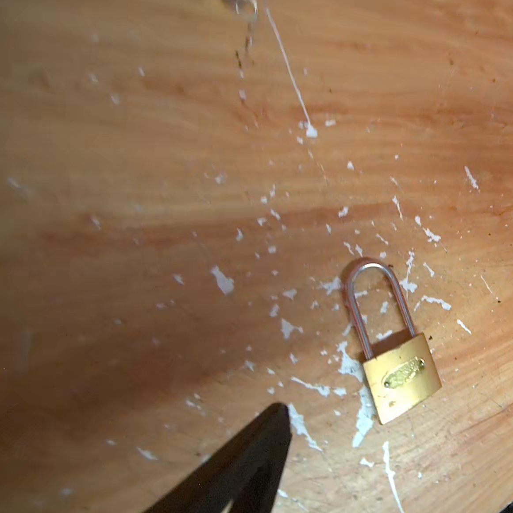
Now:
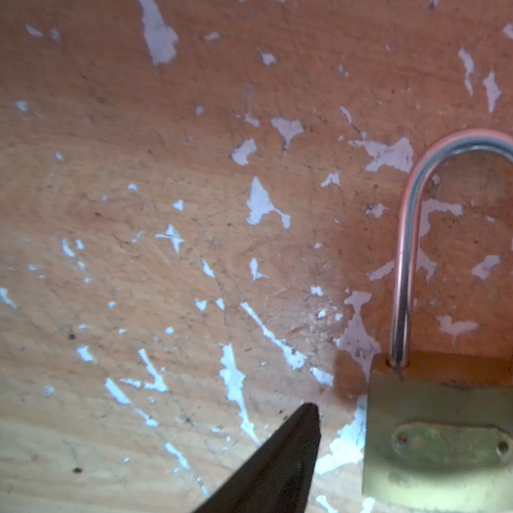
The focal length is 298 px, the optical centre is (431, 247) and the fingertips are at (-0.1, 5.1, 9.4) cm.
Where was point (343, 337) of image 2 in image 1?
[342, 367]
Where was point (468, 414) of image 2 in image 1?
[404, 357]
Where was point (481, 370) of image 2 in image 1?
[401, 342]
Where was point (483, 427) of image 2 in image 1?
[411, 359]
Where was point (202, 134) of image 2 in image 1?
[254, 312]
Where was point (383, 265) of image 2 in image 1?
[346, 327]
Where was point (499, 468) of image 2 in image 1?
[424, 372]
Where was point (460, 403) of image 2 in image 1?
[399, 354]
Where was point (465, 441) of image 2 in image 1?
[407, 368]
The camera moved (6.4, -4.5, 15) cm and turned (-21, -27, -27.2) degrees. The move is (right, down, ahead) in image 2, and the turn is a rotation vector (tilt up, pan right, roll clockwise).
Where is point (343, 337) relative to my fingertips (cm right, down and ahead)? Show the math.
Match in image 1: (342, 367)
Lens distortion: small
Without the rotation = (342, 367) rotated by (21, 27, 27.2) degrees = (467, 235)
Parallax in x = 467 - 343 = 124 px
Pixels from centre = 467 - 431 = 36 px
Depth = (focal length × move right - pixels from centre × move ahead) / parallax = (298 × 6.4 - 36 × 15) / 124 = (1907.2 - 540) / 124 = 1367.2 / 124 = 11.0 cm
Right of the camera ≈ -3.2 cm
Down from the camera ≈ 3.1 cm
Offset = (right, down, depth) - fingertips = (-3.2, 3.1, 11.0) - (-0.1, 5.1, 9.4) = (-3.1, -2.0, 1.6) cm
If I closed now, would that point be between the fingertips? no
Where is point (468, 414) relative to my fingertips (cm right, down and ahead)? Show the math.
Match in image 1: (404, 357)
Lens distortion: small
Without the rotation = (404, 357) rotated by (21, 27, 27.2) degrees = (521, 257)
Parallax in y = 257 - 414 = -157 px
Pixels from centre = 257 - 247 = 10 px
Depth = (focal length × move down - pixels from centre × move ahead) / parallax = (298 × (-4.5) - 10 × 15) / (-157) = (-1341 - 150) / (-157) = -1491 / (-157) = 9.5 cm
Right of the camera ≈ 1.2 cm
Down from the camera ≈ 5.0 cm
Offset = (right, down, depth) - fingertips = (1.2, 5.0, 9.5) - (-0.1, 5.1, 9.4) = (1.3, -0.1, 0.1) cm
If I closed now, would that point be between the fingertips? yes
